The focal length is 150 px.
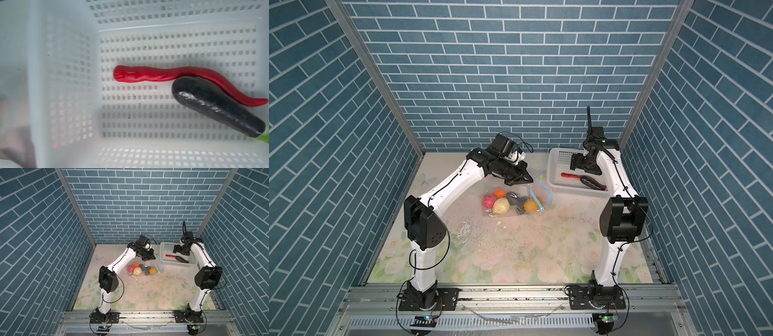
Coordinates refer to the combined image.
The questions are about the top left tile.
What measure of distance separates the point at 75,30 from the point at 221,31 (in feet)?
0.755

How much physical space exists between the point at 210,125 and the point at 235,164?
64 millimetres

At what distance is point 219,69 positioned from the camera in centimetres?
24.9

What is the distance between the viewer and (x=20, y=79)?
12.81 inches

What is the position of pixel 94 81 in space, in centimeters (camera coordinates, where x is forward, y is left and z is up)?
(28.6, 7.2, 0.2)

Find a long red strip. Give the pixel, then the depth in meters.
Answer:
[153,76], 0.246 meters

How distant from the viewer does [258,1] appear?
9.03 inches

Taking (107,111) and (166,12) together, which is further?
(107,111)

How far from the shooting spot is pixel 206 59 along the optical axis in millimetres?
255

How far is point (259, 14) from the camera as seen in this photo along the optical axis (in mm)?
243

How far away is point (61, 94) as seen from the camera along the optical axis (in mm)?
221

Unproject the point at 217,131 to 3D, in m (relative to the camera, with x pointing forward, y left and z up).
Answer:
(0.239, -0.139, -0.074)

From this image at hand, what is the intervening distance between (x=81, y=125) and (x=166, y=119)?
145 millimetres

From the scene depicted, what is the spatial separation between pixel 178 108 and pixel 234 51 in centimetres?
12.2

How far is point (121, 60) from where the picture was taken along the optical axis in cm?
28.4

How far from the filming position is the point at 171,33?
0.884 feet

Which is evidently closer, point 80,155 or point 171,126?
point 80,155

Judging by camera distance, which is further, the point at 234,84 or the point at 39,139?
the point at 234,84
